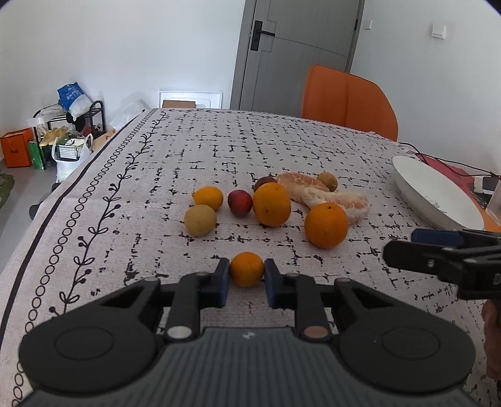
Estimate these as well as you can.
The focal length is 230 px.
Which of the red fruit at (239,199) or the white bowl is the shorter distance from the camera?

red fruit

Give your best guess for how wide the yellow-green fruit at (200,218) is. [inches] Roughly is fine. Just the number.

1

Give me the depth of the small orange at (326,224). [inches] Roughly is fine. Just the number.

7

